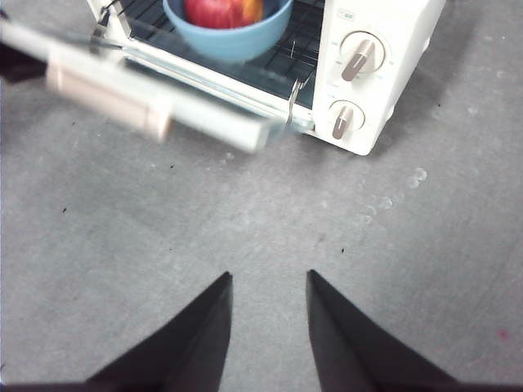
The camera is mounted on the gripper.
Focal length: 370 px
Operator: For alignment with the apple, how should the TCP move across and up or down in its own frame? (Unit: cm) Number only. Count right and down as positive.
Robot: [-5, -10]
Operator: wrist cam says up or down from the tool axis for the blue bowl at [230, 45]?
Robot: up
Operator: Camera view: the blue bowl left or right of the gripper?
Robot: left
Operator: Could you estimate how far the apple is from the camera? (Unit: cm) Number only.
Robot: 35
